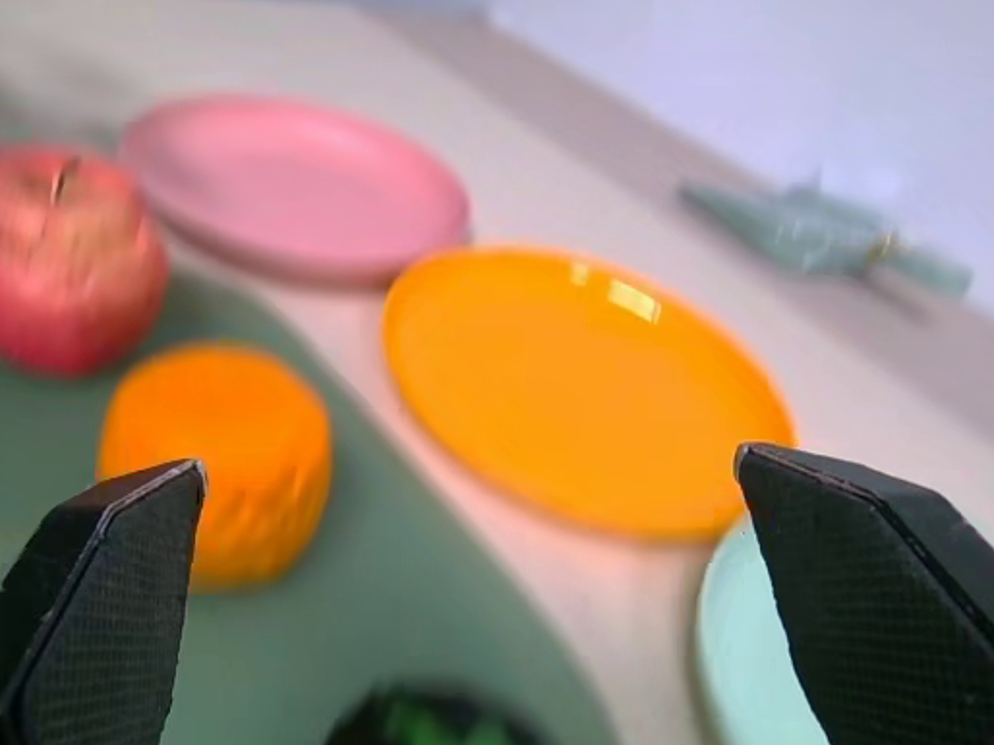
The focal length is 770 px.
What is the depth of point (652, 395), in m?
0.37
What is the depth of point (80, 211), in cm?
25.9
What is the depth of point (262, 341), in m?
0.34
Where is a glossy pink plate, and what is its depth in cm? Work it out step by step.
Position in the image: (294, 188)
Edges: (122, 146), (467, 233)
Span in pixels = √((467 − 122)² + (233 − 146)²) = 356 px
True span ≈ 19.4 cm
Distance = focal length × true span ÷ span in pixels = 770 × 19.4 ÷ 356 = 42.0 cm
